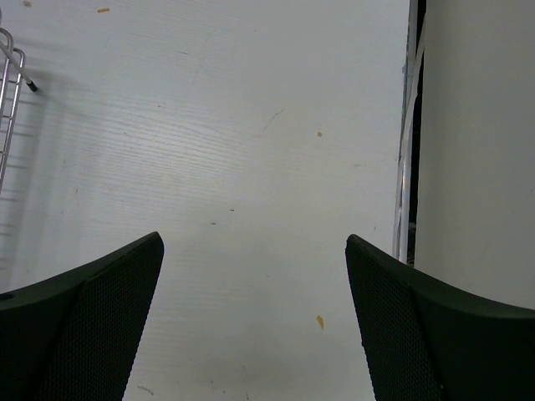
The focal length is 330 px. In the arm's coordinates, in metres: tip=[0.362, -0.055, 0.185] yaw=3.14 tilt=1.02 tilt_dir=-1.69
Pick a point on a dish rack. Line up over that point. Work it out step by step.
Dish rack: pixel (12, 98)
Spot straight below the gripper: (228, 243)
Offset right in the image ~ -0.199 m
Offset up in the image ~ 0.130 m
Image right, in the arm's axes = (cos(yaw), sin(yaw)) = (cos(3.14), sin(3.14)) = (-1.000, 0.002)
Image up, in the arm's axes = (-sin(yaw), cos(yaw)) = (-0.002, -1.000)
Move = offset right * image right + offset up * image up = -0.199 * (-1.000, 0.002) + 0.130 * (-0.002, -1.000) = (0.199, -0.130) m
Goal = tip + move = (0.362, -0.055) + (0.199, -0.130) = (0.561, -0.185) m
Distance to move = sqrt(0.199**2 + (-0.130)**2) = 0.238 m
Lined up before moving (within 0.02 m)? 0.238 >= 0.02, so no
